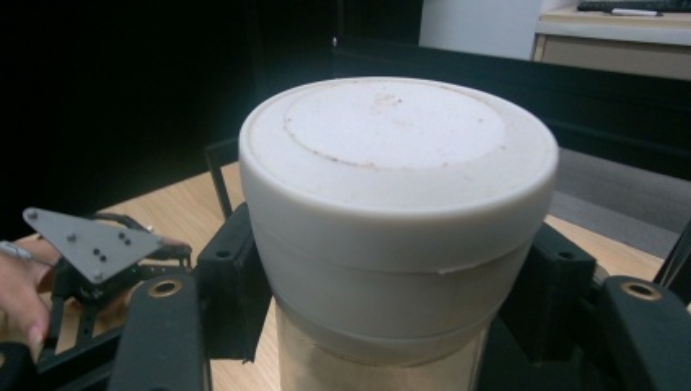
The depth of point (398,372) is 7.1 centimetres.
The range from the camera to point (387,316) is 6.1 centimetres.
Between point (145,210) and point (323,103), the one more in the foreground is point (323,103).
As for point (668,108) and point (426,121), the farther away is point (668,108).
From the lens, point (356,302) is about 6.0 centimetres away.
